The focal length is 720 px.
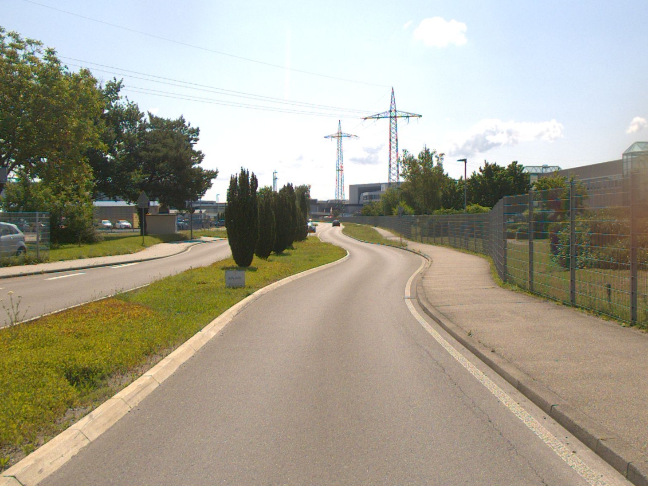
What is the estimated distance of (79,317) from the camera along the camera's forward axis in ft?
35.5

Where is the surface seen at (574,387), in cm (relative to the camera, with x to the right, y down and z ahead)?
(222, 123, 633)

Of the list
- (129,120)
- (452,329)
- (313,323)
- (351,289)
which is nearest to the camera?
(452,329)

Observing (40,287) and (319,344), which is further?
(40,287)

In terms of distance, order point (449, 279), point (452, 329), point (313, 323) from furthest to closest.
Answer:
point (449, 279), point (313, 323), point (452, 329)

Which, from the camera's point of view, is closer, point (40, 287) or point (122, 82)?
point (40, 287)

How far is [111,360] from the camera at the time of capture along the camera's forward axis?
751 cm

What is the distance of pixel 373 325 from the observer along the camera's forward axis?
1141cm

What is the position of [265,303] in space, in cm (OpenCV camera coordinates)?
(-120, 119, 1487)

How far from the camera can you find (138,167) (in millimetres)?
60316

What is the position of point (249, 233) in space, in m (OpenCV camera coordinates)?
(-2.57, -0.33, 24.78)

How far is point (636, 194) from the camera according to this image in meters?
10.1

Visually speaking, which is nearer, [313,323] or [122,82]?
[313,323]

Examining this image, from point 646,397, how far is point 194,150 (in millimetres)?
62652

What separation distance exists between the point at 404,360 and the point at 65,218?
43521 mm

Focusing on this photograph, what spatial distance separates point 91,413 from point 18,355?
2184 mm

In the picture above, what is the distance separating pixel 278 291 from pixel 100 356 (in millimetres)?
10188

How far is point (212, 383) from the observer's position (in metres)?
7.23

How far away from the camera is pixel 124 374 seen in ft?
23.5

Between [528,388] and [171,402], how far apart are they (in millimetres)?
3301

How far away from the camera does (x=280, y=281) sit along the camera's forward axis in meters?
20.1

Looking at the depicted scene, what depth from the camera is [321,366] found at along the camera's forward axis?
7.98 metres

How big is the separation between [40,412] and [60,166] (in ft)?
124
